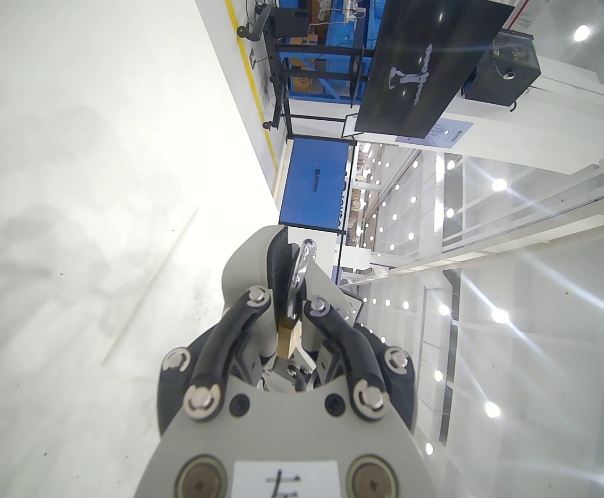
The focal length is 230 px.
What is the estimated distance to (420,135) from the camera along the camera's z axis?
8.199ft

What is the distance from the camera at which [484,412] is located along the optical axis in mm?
3751

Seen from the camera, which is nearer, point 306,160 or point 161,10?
point 161,10

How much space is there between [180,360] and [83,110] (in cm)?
17.4

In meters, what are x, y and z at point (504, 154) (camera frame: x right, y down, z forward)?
(3.016, -1.353, 3.016)

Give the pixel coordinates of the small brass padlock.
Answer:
[286,337]

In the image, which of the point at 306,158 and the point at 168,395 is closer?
the point at 168,395

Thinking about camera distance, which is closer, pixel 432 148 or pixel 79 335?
pixel 79 335

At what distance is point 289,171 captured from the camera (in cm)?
358.8

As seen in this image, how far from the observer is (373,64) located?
71.32 inches

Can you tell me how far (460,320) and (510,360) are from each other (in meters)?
1.175

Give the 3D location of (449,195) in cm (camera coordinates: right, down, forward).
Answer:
(362.9, -125.1, 512.3)

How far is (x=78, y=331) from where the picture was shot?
0.161 meters

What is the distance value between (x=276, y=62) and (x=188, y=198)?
244.1cm

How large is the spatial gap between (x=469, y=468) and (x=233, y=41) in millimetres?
6996

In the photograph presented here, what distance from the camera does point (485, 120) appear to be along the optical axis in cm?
258.2

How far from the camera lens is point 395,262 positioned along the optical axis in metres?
6.074

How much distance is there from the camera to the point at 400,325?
6.053m
